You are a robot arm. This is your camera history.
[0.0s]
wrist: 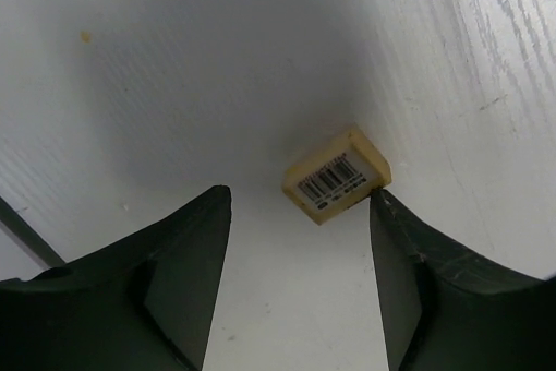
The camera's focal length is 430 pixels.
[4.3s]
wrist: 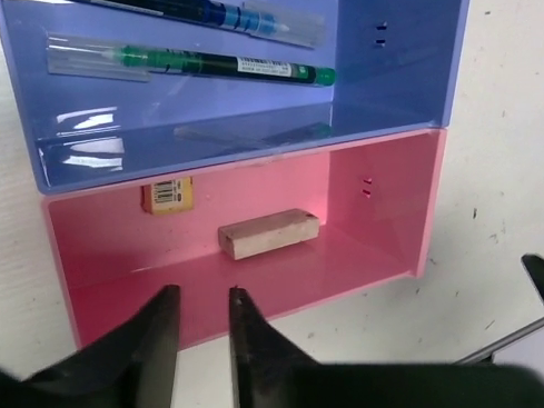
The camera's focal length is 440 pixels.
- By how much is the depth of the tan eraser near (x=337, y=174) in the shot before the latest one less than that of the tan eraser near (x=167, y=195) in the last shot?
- 6.4 cm
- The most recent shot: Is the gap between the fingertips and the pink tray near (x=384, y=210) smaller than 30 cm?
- yes
